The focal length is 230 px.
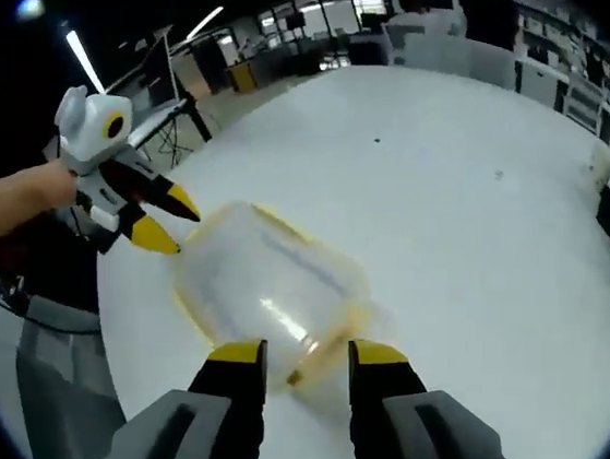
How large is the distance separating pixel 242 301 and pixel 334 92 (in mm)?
621

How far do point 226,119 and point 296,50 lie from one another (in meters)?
2.439

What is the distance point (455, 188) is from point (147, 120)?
0.937 m

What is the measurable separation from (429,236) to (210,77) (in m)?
5.958

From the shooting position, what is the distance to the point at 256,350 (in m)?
0.095

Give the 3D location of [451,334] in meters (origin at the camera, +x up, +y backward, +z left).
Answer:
(-0.088, -0.154, -0.125)

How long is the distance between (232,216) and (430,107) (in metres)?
0.466

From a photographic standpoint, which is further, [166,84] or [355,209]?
[166,84]

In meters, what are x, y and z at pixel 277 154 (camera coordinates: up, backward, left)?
(0.142, -0.421, 0.051)

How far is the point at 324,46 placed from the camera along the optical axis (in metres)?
3.916

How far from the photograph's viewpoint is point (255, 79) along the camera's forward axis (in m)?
4.106

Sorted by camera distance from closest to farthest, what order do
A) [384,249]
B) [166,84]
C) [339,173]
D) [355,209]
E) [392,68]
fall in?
[384,249] → [355,209] → [339,173] → [166,84] → [392,68]

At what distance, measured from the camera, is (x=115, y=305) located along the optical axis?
0.979 ft

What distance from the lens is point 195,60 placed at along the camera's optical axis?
3909 mm

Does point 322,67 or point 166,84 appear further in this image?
point 322,67

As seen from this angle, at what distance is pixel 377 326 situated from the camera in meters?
0.182

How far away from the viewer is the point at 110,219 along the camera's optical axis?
0.495 feet

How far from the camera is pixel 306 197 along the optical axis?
31.5 centimetres

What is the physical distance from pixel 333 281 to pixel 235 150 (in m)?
0.413

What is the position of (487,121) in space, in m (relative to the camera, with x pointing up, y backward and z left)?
(0.229, -0.329, -0.376)

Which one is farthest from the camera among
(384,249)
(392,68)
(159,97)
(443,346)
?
(392,68)

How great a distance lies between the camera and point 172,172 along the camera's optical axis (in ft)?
1.877
